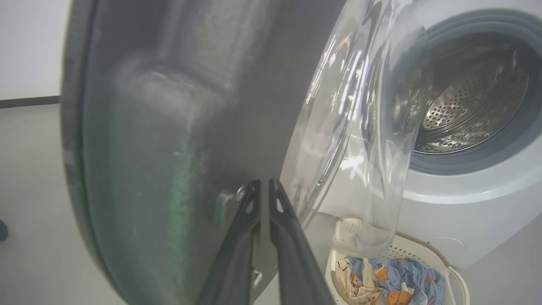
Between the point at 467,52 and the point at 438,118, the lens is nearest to the point at 467,52.
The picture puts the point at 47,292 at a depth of 45.2 centimeters.
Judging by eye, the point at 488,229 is 51.7 centimeters from the camera.
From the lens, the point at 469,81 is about 40.2 centimeters away.
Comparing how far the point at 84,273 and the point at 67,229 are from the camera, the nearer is the point at 84,273.
